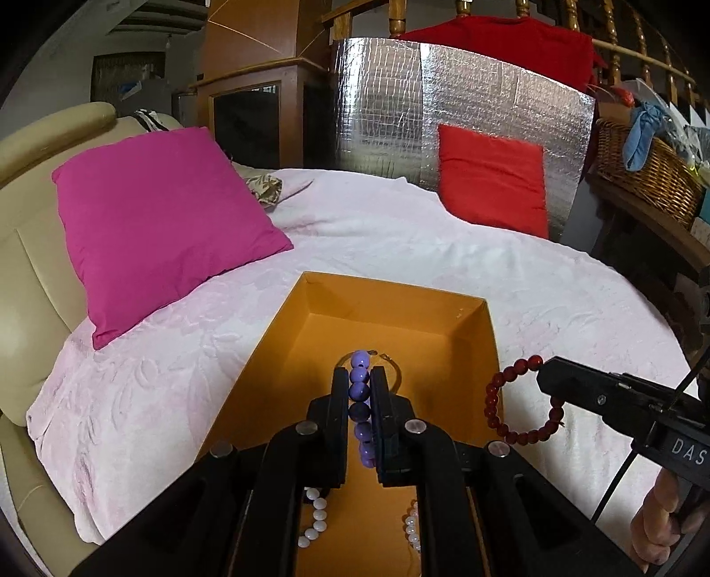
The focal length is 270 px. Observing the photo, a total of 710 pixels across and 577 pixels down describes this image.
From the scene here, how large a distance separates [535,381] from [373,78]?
1.020 m

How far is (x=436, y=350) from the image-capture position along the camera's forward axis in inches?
11.17

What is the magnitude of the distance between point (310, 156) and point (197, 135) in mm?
506

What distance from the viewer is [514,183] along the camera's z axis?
716 mm

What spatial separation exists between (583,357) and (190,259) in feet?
1.910

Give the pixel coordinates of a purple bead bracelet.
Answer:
(360, 391)

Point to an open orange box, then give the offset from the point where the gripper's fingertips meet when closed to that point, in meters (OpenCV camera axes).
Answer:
(471, 311), offset (0.123, -0.028, 0.139)

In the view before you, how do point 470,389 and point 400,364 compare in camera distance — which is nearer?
point 470,389

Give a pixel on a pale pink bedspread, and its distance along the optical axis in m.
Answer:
[187, 355], 0.276 m

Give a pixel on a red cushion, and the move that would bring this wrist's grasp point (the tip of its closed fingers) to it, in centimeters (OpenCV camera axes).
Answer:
(493, 178), offset (44.4, -44.2, 59.6)

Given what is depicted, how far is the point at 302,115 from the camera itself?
72.6 cm

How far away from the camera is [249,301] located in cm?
35.9

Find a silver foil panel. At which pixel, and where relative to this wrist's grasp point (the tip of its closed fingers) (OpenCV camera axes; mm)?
(400, 98), offset (161, -769, 625)

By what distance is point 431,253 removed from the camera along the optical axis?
1.604 feet

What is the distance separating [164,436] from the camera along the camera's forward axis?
19.5 cm

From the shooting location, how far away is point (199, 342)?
0.293 meters

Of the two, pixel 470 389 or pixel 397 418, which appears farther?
pixel 470 389

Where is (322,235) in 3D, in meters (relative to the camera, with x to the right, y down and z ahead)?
(-0.066, -0.144, 0.552)

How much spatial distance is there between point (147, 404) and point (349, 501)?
0.229 meters

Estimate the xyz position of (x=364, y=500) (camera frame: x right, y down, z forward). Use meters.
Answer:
(0.008, 0.145, 0.166)

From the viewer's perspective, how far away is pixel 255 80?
607mm

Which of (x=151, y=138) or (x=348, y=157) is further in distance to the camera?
(x=348, y=157)
